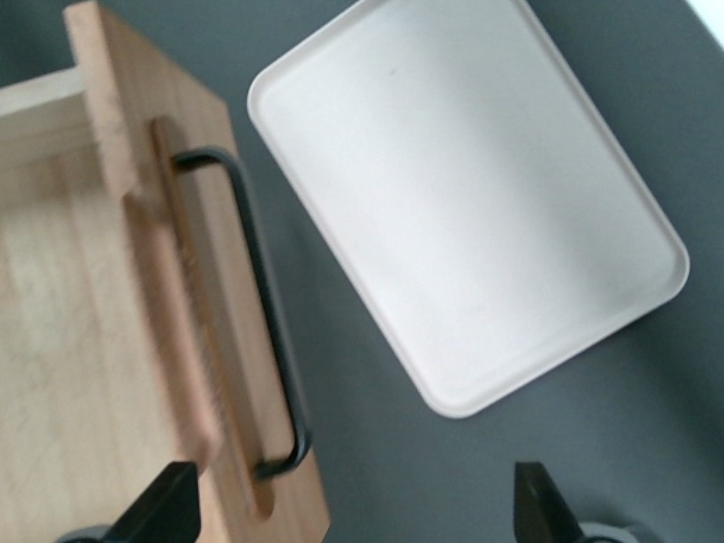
Find the depth of point (380,168). (in cm) Digits only.
Answer: 52.1
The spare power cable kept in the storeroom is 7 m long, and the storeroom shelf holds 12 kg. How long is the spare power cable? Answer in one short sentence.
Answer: The spare power cable is 7 m long.
Guess how far point (534,291) is from the lens. (in cm) Digits only.
Answer: 49.7
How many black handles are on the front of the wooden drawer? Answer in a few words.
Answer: One handle.
Which is nearer in depth, point (645,406) or point (195,408)?
Answer: point (195,408)
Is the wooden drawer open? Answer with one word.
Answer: Yes
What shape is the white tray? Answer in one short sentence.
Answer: The white tray is a rectangle with rounded corners.
